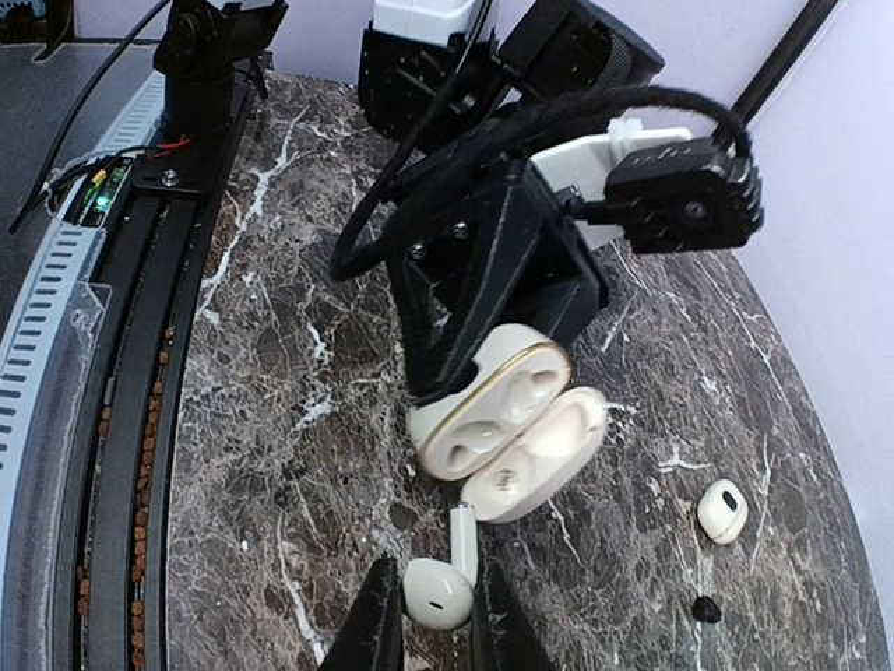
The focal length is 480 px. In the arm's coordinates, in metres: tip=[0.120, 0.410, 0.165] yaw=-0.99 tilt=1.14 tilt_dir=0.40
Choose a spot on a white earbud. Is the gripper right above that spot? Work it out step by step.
White earbud: pixel (439, 587)
Going straight down, the gripper lands at: (324, 618)
Gap right in the picture ~ -0.004 m
Gap up in the picture ~ -0.004 m
Picture right, in the arm's axes = (cos(yaw), sin(yaw)) = (cos(-0.99), sin(-0.99)) = (0.549, -0.836)
Picture up, in the arm's axes = (-sin(yaw), cos(yaw)) = (0.836, 0.549)
Move = gap right * picture right + gap up * picture up = -0.004 * (0.549, -0.836) + (-0.004) * (0.836, 0.549) = (-0.006, 0.001) m
Goal = tip + move = (0.120, 0.410) + (-0.006, 0.001) = (0.114, 0.411) m
Length of the move = sqrt((-0.006)**2 + 0.001**2) = 0.006 m
Lined up (within 0.02 m)? 0.006 < 0.02, so yes
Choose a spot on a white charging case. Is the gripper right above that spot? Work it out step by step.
White charging case: pixel (461, 432)
Going straight down, the gripper lands at: (324, 618)
Gap right in the picture ~ 0.014 m
Gap up in the picture ~ 0.046 m
Picture right, in the arm's axes = (cos(yaw), sin(yaw)) = (cos(-0.99), sin(-0.99)) = (0.549, -0.836)
Picture up, in the arm's axes = (-sin(yaw), cos(yaw)) = (0.836, 0.549)
Move = gap right * picture right + gap up * picture up = 0.014 * (0.549, -0.836) + 0.046 * (0.836, 0.549) = (0.046, 0.014) m
Goal = tip + move = (0.120, 0.410) + (0.046, 0.014) = (0.166, 0.424) m
Length of the move = sqrt(0.046**2 + 0.014**2) = 0.048 m
Lined up (within 0.02 m)? 0.048 >= 0.02, so no
